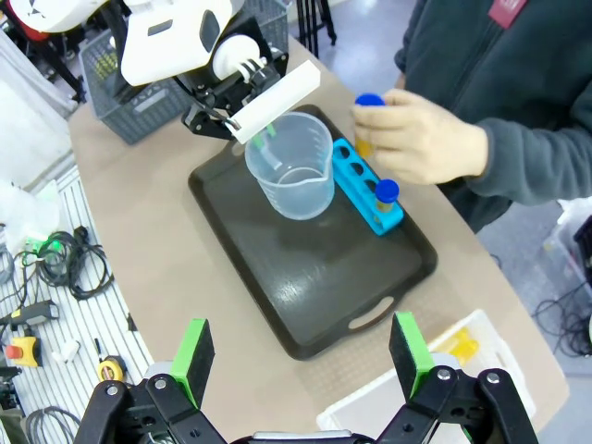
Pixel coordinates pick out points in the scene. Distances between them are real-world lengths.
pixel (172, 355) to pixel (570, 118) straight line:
29.4 inches.
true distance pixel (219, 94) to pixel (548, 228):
68.6 inches.
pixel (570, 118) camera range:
14.1 inches.
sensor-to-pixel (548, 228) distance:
53.4 inches.
